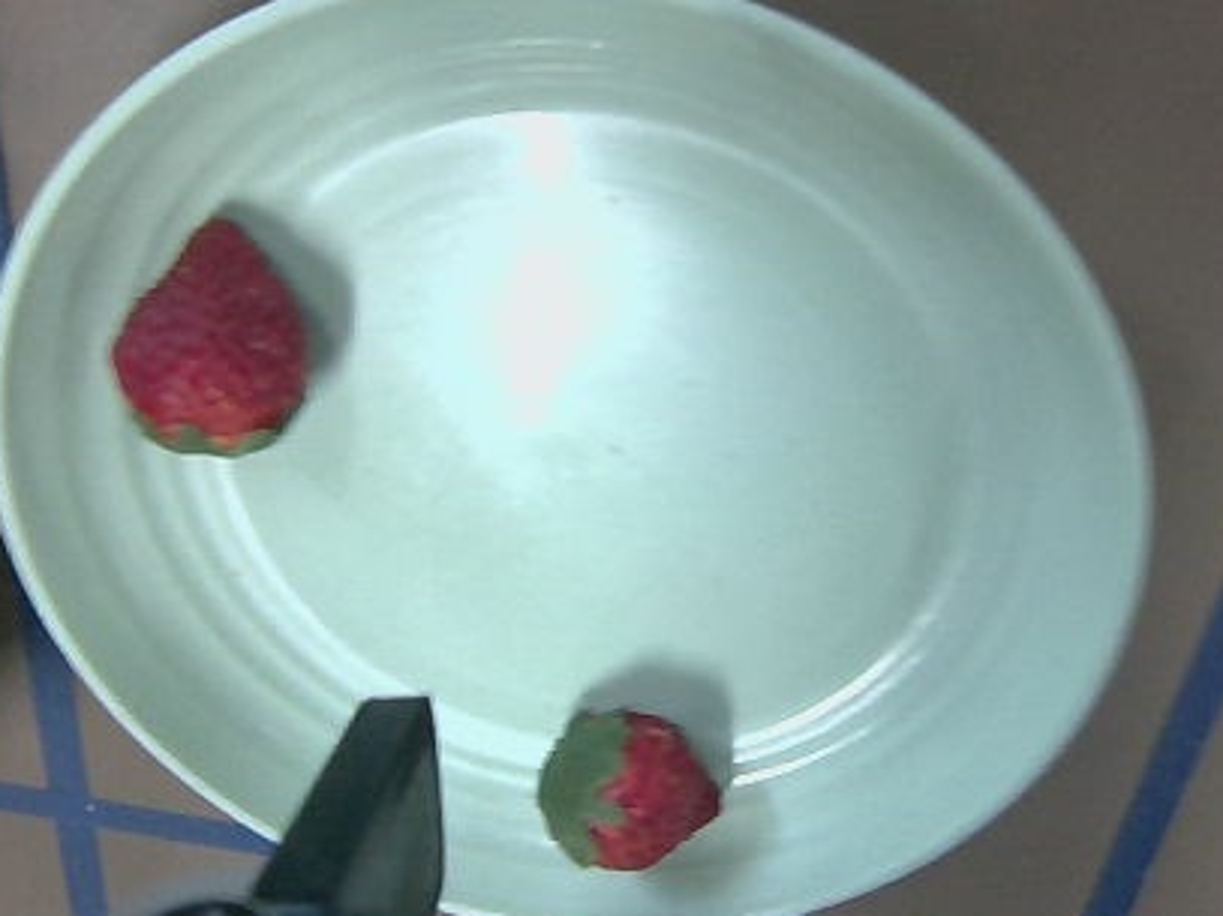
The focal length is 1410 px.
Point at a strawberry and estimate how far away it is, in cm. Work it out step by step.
Location: (623, 782)
Opposite edges: (553, 838), (683, 736)
Size in the image = √((683 − 553)² + (838 − 736)²) = 165 px
True size ≈ 3.3 cm
Distance = focal length × true size ÷ size in the image = 1410 × 3.3 ÷ 165 = 28.2 cm
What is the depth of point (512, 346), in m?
0.24
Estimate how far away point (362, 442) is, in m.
0.26
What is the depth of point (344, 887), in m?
0.11
